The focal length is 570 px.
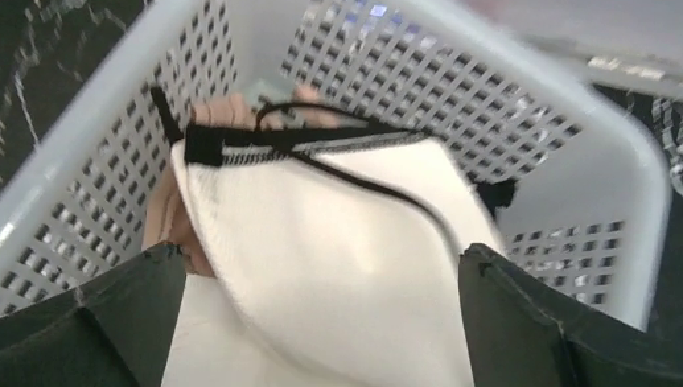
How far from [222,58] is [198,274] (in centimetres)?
12.8

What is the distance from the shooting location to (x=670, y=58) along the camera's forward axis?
18.91 inches

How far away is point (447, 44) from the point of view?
298 mm

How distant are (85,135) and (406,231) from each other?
5.19 inches

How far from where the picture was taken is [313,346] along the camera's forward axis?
0.681 feet

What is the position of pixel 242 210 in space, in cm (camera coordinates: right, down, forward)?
(-3.9, 0.7, 22.8)

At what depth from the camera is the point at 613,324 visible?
88 mm

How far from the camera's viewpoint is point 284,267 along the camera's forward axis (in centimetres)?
21.8

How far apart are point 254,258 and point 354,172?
2.32 inches

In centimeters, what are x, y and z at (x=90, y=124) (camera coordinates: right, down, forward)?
(-9.9, -2.7, 22.6)

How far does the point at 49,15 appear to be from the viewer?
341mm

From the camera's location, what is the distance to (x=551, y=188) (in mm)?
335

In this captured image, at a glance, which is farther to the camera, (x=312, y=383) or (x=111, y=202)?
(x=111, y=202)

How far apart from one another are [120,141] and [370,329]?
13.4 cm

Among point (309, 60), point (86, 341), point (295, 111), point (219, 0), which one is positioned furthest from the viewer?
point (309, 60)

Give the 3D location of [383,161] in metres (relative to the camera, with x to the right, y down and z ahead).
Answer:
(0.019, -0.014, 0.258)

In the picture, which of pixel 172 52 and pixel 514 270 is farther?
pixel 172 52

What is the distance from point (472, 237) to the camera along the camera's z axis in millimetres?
245

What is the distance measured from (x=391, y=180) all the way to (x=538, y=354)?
166 millimetres

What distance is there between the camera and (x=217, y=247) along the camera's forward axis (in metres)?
0.219

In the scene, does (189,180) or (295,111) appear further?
(295,111)

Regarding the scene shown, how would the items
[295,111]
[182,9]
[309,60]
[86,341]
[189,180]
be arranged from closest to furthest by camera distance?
[86,341] < [189,180] < [182,9] < [295,111] < [309,60]

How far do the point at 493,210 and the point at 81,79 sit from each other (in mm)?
258
